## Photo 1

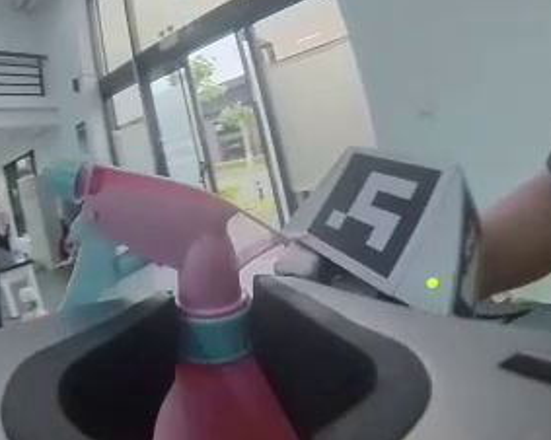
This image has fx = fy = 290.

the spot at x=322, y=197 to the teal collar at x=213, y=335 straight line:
0.09 metres
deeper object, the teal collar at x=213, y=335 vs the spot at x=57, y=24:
the spot at x=57, y=24
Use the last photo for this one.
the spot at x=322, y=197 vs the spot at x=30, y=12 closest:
the spot at x=322, y=197
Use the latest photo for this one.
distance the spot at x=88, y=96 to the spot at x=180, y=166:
1.59 metres
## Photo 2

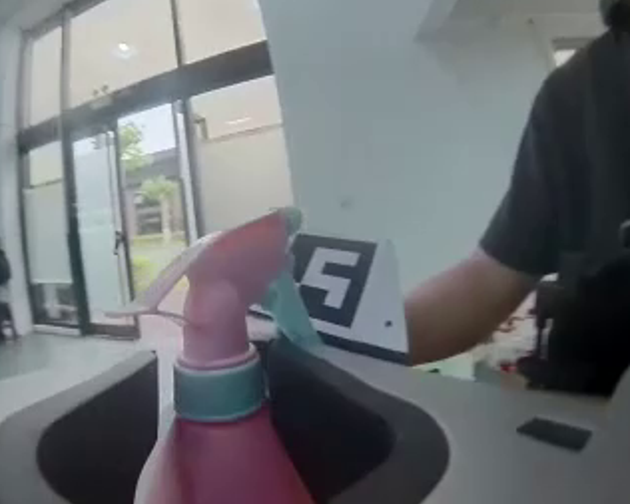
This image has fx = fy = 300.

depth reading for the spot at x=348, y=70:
2.03 metres
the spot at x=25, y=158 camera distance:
2.31 metres
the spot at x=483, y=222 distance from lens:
2.21 metres
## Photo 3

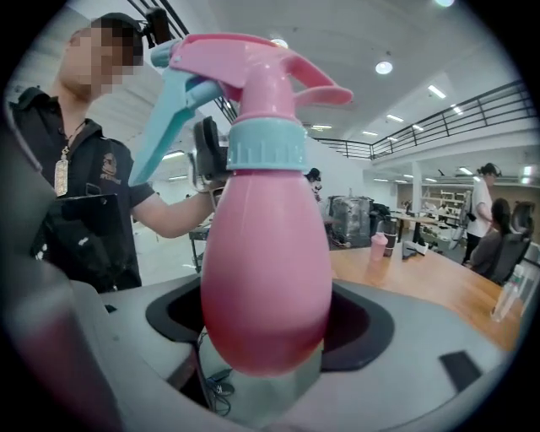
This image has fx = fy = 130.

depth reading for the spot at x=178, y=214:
0.31 metres
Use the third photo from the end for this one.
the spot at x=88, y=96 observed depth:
2.99 metres
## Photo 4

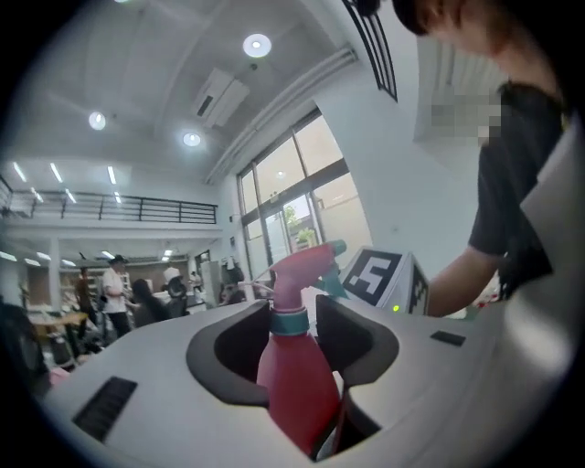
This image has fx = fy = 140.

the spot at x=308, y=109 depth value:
2.53 metres
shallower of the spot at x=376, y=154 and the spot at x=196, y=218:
the spot at x=376, y=154
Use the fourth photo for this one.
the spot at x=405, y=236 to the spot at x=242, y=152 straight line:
4.15 metres
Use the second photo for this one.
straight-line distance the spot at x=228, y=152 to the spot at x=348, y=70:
1.18 metres
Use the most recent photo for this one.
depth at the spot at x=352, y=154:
2.00 metres
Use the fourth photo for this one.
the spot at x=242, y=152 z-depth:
3.39 metres
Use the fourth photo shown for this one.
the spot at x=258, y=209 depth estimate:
3.54 metres
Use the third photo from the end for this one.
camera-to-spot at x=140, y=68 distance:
2.22 metres
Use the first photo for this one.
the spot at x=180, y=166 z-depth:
3.13 metres
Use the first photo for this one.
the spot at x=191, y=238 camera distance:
0.10 metres
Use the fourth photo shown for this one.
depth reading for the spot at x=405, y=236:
1.61 metres
